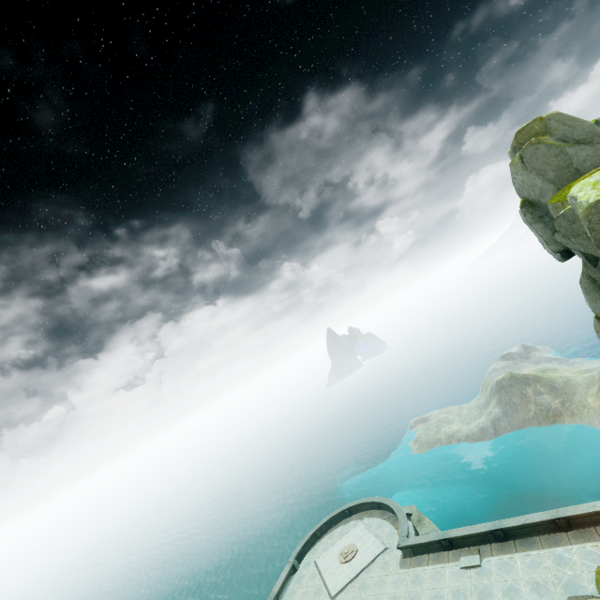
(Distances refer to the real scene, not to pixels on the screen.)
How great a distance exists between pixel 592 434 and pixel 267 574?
62814 mm

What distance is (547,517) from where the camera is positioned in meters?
18.5

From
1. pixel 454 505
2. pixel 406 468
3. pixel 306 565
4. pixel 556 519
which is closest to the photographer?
pixel 556 519

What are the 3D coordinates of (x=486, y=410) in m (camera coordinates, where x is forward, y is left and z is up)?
(56.25, -34.89, -20.65)

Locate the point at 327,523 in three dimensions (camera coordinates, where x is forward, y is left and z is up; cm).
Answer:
(3189, -294, -2377)

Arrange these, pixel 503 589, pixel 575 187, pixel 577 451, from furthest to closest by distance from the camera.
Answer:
pixel 577 451 → pixel 503 589 → pixel 575 187

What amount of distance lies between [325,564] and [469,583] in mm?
13304

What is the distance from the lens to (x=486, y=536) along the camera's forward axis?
20203mm

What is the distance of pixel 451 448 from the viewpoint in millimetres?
54188

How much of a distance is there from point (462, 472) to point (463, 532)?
34649 mm

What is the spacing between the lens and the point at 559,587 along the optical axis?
15.6 metres

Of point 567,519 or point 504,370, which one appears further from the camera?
point 504,370

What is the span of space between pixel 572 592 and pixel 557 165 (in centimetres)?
2068

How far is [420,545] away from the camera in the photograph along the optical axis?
22.2 meters

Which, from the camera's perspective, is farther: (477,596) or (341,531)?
(341,531)

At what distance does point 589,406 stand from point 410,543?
122ft

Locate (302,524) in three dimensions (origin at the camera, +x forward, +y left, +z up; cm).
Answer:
(6656, -52, -4982)

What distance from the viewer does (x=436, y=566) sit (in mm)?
20672

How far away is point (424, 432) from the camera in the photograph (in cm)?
6169

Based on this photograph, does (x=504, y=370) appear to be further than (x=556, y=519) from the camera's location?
Yes

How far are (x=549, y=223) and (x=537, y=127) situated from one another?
4.33m

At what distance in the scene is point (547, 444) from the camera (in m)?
43.6

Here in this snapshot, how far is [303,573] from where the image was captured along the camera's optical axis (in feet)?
90.6
